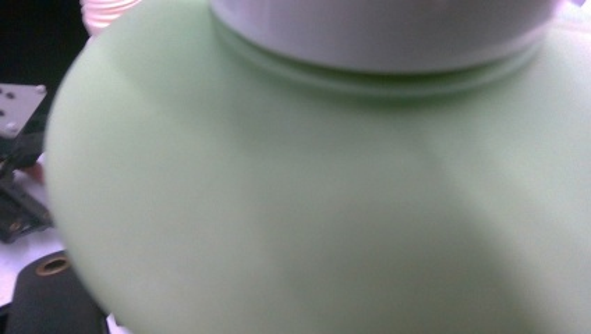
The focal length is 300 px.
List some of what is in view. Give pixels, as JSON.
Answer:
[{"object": "pale green bottle", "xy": [335, 209]}, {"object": "white collar", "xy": [384, 32]}]

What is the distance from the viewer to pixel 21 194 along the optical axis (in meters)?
0.252

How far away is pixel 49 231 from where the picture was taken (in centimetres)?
28.8

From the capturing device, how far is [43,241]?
0.281 meters

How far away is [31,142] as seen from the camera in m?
0.284

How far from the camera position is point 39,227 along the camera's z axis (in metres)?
0.253
